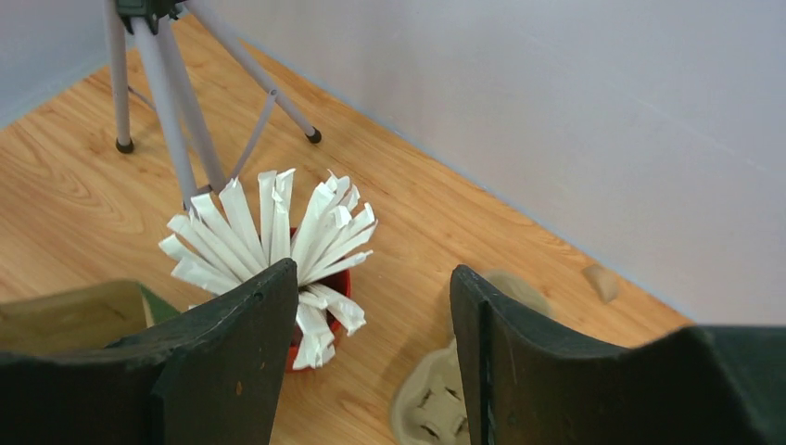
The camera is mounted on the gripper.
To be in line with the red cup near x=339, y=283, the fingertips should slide 3.7 cm left.
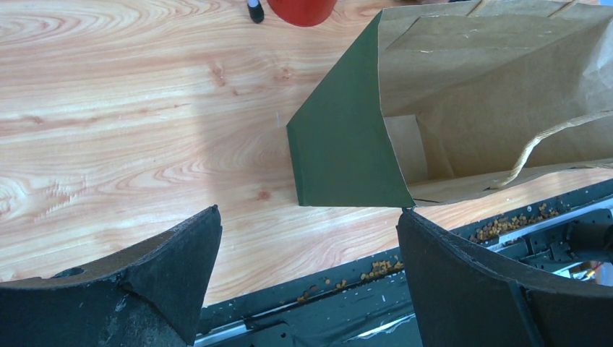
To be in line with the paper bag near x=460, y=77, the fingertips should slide 15.7 cm right.
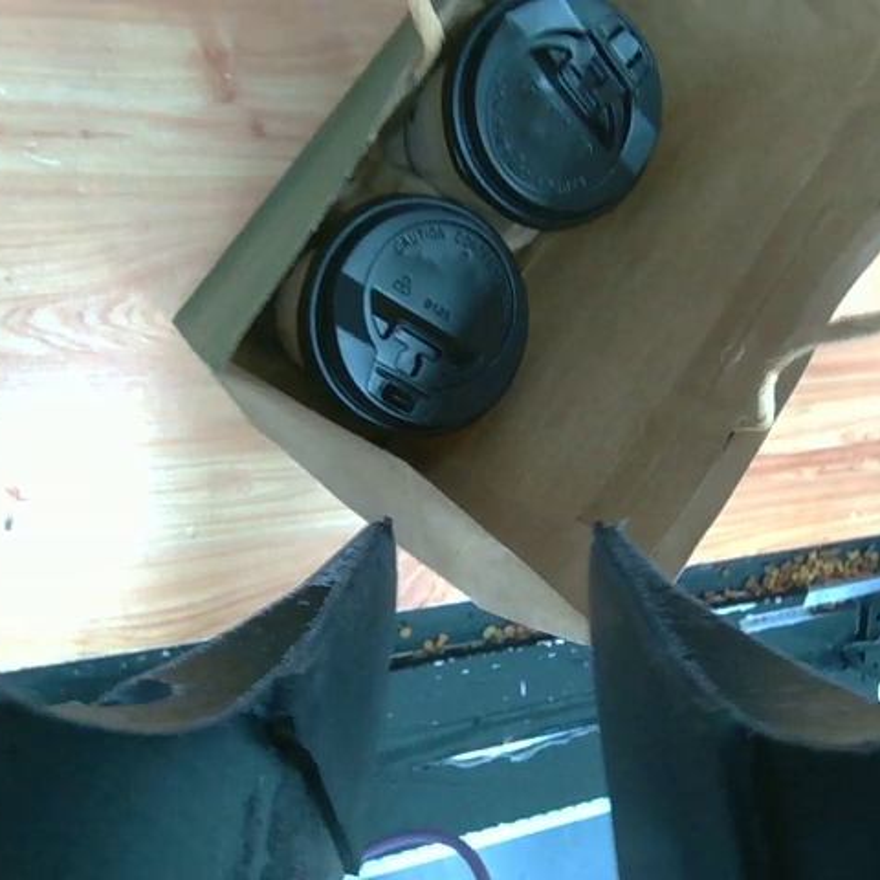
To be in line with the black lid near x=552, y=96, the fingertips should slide 2.0 cm right.
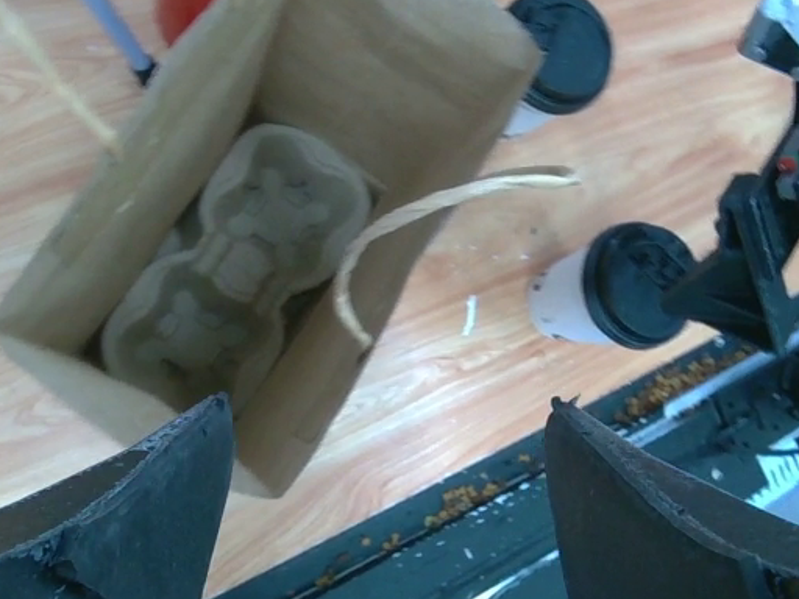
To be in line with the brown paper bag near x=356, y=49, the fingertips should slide 1.9 cm left.
